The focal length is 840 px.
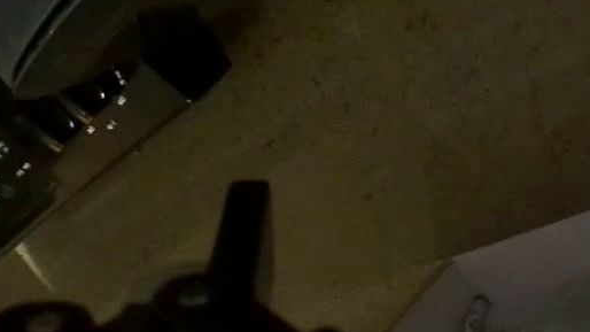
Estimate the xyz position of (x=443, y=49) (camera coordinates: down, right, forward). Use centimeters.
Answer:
(-9.1, 11.6, 64.8)

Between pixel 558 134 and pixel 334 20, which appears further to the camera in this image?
pixel 334 20

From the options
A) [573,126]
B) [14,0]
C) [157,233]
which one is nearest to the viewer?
[14,0]

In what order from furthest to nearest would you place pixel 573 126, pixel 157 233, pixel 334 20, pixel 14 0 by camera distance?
pixel 157 233 → pixel 334 20 → pixel 573 126 → pixel 14 0

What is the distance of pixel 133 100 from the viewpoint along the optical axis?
0.718 metres

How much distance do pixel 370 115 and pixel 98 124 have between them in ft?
0.805

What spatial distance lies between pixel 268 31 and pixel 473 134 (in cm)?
21.3

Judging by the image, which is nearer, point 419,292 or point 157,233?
point 419,292

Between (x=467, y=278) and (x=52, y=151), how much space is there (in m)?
0.420

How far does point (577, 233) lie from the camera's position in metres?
0.648

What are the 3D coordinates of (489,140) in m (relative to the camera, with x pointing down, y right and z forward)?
(-0.020, 0.156, 0.665)

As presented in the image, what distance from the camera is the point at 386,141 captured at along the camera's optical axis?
2.421 ft

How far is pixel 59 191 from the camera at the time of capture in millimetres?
914

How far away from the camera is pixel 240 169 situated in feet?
2.925

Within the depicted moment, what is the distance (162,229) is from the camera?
1.051 metres

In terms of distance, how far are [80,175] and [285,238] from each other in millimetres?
220

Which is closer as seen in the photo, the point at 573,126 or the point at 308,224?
the point at 573,126

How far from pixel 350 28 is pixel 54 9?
1.076 feet

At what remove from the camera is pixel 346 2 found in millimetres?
684

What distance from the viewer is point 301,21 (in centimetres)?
72.6

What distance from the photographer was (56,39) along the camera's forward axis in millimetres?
437

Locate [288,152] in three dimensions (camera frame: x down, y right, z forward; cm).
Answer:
(-1.4, -0.6, 82.8)

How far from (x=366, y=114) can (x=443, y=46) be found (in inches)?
4.48
